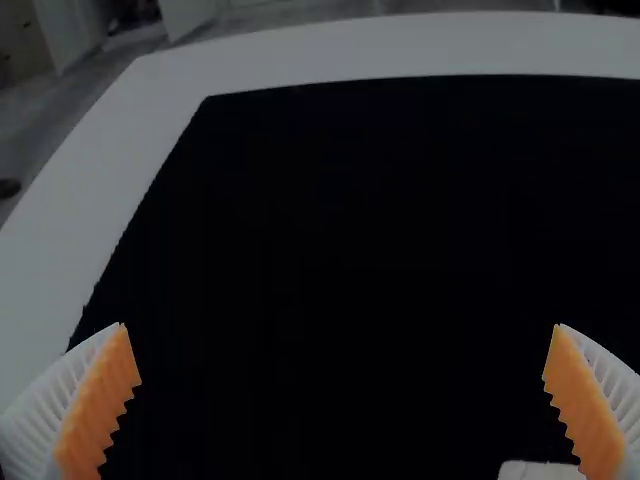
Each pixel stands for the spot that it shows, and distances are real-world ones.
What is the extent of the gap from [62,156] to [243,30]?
2600 mm

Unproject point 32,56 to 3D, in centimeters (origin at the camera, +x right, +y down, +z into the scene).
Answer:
(-246.2, -150.3, 332.7)

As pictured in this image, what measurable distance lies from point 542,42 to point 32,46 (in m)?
4.001

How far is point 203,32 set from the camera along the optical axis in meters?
3.007

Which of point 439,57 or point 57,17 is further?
point 57,17

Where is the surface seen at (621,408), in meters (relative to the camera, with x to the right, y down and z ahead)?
(0.054, 0.032, 0.093)

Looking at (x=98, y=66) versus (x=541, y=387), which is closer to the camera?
(x=541, y=387)

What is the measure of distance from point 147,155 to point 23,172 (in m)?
2.176

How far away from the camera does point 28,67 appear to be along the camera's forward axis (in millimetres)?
3393

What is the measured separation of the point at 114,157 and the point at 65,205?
83 mm

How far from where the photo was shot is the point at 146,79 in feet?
2.280

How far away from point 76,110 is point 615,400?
9.936 ft

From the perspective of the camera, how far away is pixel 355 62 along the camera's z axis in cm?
60.2

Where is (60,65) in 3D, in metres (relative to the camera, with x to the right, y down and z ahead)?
(-1.975, -1.261, 3.070)

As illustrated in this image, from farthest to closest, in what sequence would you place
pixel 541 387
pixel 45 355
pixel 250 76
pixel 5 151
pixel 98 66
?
pixel 98 66, pixel 5 151, pixel 250 76, pixel 45 355, pixel 541 387

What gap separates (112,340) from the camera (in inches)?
4.42

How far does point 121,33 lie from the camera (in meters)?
3.365

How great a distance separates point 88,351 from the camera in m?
0.105

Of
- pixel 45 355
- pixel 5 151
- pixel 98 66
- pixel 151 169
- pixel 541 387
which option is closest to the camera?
pixel 541 387

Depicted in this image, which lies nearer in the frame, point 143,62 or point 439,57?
point 439,57

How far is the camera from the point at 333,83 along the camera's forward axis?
0.545m

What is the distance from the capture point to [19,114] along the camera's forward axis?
2.841 m

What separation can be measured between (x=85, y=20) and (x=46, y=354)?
369.9 cm
